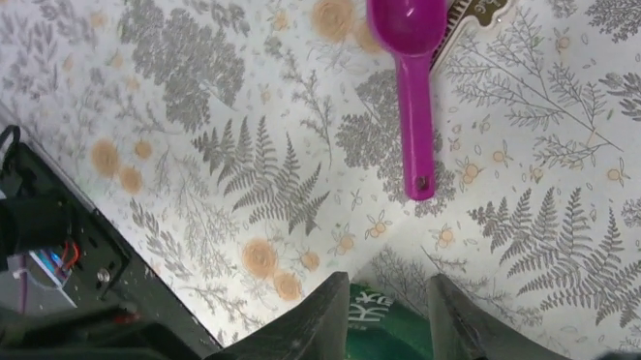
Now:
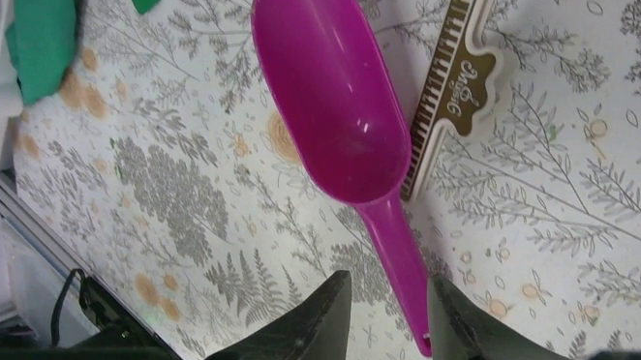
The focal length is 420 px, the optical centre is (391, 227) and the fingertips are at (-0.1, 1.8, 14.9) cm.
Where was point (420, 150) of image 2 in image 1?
[446, 37]
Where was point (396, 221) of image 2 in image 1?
[423, 80]
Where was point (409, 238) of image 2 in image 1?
[428, 98]
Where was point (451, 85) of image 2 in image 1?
out of view
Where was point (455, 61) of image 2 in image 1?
out of view
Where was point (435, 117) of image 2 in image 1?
[463, 14]
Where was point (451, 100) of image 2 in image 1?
[479, 3]
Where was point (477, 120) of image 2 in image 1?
[496, 16]
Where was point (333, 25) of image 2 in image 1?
out of view
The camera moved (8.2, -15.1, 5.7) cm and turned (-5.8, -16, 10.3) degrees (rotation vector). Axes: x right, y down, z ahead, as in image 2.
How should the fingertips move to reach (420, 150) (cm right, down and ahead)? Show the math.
In image 1: (446, 37)
Lens distortion: small
With the camera's turn undone = (446, 37) rotated by (5.8, 16, -10.3) degrees = (534, -52)
Disparity in y = -52 - 150 = -202 px
Pixels from centre = -52 - 227 = -279 px
Depth = (focal length × move down - pixels from centre × move ahead) / disparity = (420 × (-15.1) - (-279) × 5.7) / (-202) = (-6342 - (-1590.3)) / (-202) = -4751.7 / (-202) = 23.5 cm
Right of the camera = (x - centre x) × depth / focal length = (420 - 391) × 23.5 / 420 = 1.6 cm
Down from the camera = (y - centre y) × depth / focal length = (150 - 227) × 23.5 / 420 = -4.3 cm
From the fingertips = (right, down, depth) - fingertips = (1.6, -4.3, 23.5) - (-0.1, 1.8, 14.9) = (1.7, -6.1, 8.6) cm
Between the fingers? no
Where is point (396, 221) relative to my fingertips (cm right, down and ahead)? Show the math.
In image 1: (423, 80)
Lens distortion: small
With the camera's turn undone = (423, 80) rotated by (5.8, 16, -10.3) degrees = (516, 6)
Disparity in y = 6 - 221 = -215 px
Pixels from centre = 6 - 227 = -221 px
Depth = (focal length × move down - pixels from centre × move ahead) / disparity = (420 × (-15.1) - (-221) × 5.7) / (-215) = (-6342 - (-1259.7)) / (-215) = -5082.3 / (-215) = 23.6 cm
Right of the camera = (x - centre x) × depth / focal length = (396 - 391) × 23.6 / 420 = 0.3 cm
Down from the camera = (y - centre y) × depth / focal length = (221 - 227) × 23.6 / 420 = -0.3 cm
From the fingertips = (right, down, depth) - fingertips = (0.3, -0.3, 23.6) - (-0.1, 1.8, 14.9) = (0.4, -2.1, 8.7) cm
Between the fingers? no
